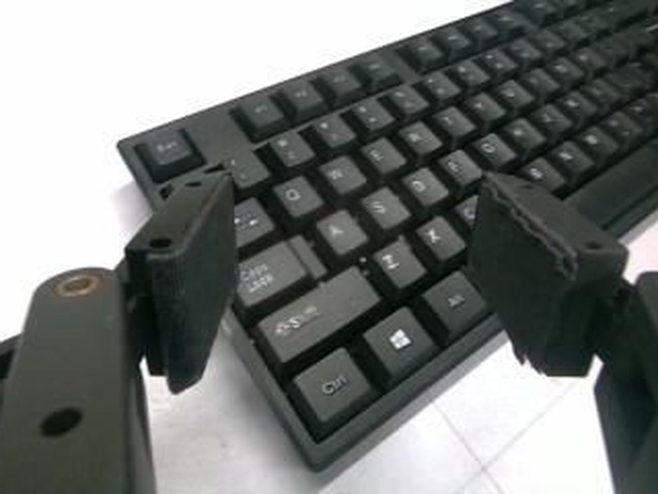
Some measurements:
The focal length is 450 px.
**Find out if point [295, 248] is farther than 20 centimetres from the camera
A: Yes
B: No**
B: No

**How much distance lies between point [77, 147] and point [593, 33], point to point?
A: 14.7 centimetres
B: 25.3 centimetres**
B: 25.3 centimetres

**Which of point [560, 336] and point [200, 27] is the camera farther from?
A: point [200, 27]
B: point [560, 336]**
A: point [200, 27]

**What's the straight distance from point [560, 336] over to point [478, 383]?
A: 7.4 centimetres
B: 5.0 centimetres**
A: 7.4 centimetres

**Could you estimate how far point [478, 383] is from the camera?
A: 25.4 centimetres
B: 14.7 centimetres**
B: 14.7 centimetres

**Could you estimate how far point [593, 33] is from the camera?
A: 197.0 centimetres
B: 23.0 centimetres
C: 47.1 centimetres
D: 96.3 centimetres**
B: 23.0 centimetres

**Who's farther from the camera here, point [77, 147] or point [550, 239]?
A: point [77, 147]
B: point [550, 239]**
A: point [77, 147]

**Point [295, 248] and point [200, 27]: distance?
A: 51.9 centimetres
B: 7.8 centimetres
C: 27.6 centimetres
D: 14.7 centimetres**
D: 14.7 centimetres

